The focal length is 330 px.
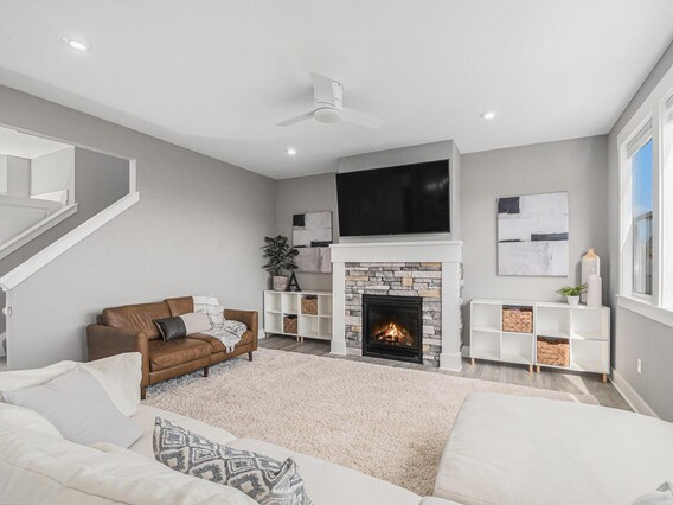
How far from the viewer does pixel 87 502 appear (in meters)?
0.61

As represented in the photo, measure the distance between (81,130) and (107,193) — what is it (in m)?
1.72

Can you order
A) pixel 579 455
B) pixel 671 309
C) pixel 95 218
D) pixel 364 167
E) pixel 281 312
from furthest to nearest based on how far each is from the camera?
pixel 281 312
pixel 364 167
pixel 95 218
pixel 671 309
pixel 579 455

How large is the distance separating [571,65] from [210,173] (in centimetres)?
430

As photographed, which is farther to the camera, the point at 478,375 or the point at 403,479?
the point at 478,375

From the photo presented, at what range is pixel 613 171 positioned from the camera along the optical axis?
11.5ft

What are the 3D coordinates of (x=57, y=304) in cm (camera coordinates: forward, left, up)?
(322, 259, -48)

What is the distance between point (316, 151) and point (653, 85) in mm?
3388

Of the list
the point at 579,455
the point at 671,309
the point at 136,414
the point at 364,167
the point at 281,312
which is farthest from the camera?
the point at 281,312

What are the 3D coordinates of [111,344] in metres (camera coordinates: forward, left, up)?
(3.09, 2.01, -0.83)

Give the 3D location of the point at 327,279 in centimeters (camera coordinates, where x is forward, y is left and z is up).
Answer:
(556, 14, -45)

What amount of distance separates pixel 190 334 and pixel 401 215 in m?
2.86

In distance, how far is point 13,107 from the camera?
295 cm

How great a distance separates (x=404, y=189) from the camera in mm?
4188

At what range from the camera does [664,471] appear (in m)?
1.20

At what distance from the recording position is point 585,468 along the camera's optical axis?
4.08ft

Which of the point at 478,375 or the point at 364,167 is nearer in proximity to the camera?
the point at 478,375

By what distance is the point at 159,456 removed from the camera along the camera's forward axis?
883 mm

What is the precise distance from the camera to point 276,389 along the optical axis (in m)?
3.28

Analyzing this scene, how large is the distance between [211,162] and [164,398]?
315 centimetres

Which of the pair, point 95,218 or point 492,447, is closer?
point 492,447

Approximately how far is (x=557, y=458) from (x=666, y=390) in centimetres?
164

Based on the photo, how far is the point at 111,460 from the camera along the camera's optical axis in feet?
2.45
